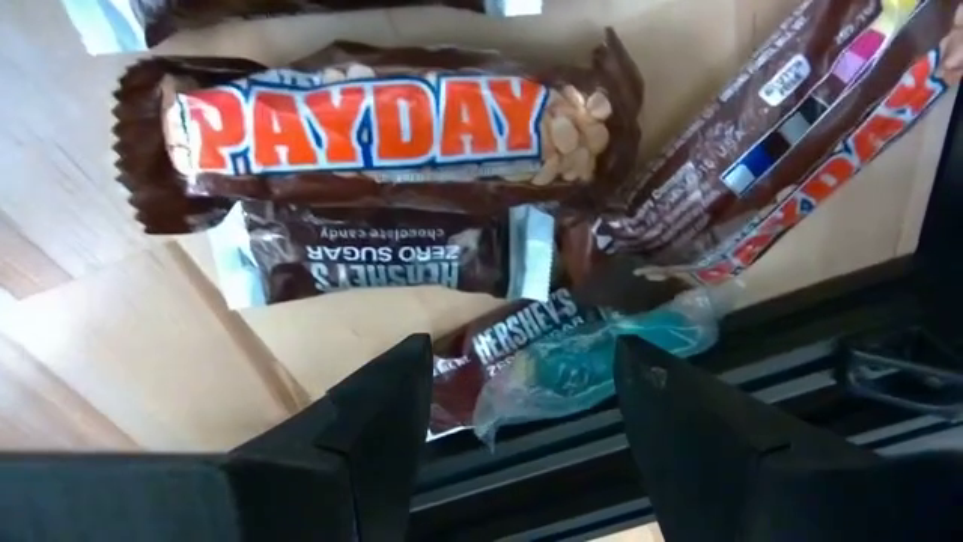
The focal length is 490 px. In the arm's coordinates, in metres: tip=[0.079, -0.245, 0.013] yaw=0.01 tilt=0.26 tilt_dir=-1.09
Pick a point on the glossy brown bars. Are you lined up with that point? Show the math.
Glossy brown bars: pixel (376, 128)
Going straight down, the gripper lands at: (513, 303)
Error right in the image ≈ -0.027 m
Error up in the image ≈ 0.053 m
Image right, in the arm's axes = (cos(yaw), sin(yaw)) = (cos(0.01), sin(0.01)) = (1.000, 0.010)
Image up, in the arm's axes = (-sin(yaw), cos(yaw)) = (-0.010, 1.000)
Move = error right × image right + error up × image up = -0.027 × (1.000, 0.010) + 0.053 × (-0.010, 1.000) = (-0.028, 0.053) m
Target = tip + move = (0.079, -0.245) + (-0.028, 0.053) = (0.051, -0.192) m
Distance to move = √((-0.028)² + 0.053²) = 0.060 m
Lined up (within 0.02 m)? 0.060 ≥ 0.02, so no
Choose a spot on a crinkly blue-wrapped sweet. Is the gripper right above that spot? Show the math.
Crinkly blue-wrapped sweet: pixel (580, 362)
Going straight down, the gripper lands at: (513, 303)
Error right in the image ≈ 0.017 m
Error up in the image ≈ -0.016 m
Image right, in the arm's axes = (cos(yaw), sin(yaw)) = (cos(0.01), sin(0.01)) = (1.000, 0.010)
Image up, in the arm's axes = (-sin(yaw), cos(yaw)) = (-0.010, 1.000)
Move = error right × image right + error up × image up = 0.017 × (1.000, 0.010) + (-0.016) × (-0.010, 1.000) = (0.017, -0.016) m
Target = tip + move = (0.079, -0.245) + (0.017, -0.016) = (0.096, -0.261) m
Distance to move = √(0.017² + (-0.016)²) = 0.023 m
Lined up (within 0.02 m)? 0.023 ≥ 0.02, so no
